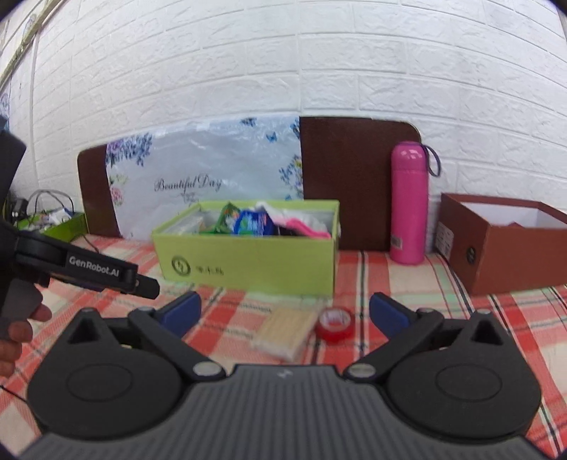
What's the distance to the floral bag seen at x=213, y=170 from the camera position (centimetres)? 48.9 centimetres.
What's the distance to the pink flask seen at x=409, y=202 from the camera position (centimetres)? 37.9 centimetres.
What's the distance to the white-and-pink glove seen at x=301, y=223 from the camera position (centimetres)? 31.4 centimetres.
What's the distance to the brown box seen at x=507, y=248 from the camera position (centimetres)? 26.0 centimetres.
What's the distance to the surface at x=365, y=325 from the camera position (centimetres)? 29.5 centimetres.
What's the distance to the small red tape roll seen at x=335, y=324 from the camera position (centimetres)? 28.4 centimetres.
